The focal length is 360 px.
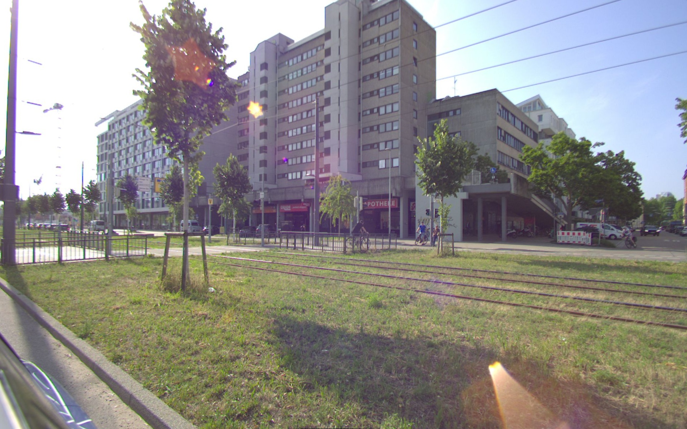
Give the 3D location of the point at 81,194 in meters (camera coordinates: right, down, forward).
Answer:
(-35.58, -2.56, 49.44)

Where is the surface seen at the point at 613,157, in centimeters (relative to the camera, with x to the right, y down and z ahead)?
(4475, -875, 5802)

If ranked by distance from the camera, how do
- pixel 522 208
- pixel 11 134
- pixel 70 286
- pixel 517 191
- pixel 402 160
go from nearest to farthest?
pixel 70 286 → pixel 11 134 → pixel 517 191 → pixel 522 208 → pixel 402 160

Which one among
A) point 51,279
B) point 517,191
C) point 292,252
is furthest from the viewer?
point 517,191

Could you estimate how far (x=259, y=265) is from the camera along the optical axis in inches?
496

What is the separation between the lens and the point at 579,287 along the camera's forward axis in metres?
8.59

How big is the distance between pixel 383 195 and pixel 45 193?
63018 millimetres

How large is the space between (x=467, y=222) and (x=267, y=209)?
96.6 feet

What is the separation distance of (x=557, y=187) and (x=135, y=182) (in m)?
47.3

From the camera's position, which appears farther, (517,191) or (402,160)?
(402,160)

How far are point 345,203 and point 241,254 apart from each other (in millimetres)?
19845

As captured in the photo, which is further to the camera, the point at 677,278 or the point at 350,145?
the point at 350,145

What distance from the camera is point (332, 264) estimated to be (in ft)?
44.1

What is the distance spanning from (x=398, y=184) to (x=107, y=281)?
107 feet

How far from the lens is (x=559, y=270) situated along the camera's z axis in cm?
1145

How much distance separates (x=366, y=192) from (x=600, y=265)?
29.7m

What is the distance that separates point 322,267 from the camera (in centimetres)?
1210

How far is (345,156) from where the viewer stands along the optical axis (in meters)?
57.2

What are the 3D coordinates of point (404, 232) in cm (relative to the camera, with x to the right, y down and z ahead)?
(745, 214, 3994)

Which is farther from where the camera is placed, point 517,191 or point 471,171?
point 517,191

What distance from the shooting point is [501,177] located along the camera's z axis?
41051 millimetres

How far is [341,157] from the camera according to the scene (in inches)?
2273

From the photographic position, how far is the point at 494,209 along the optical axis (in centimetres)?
5077
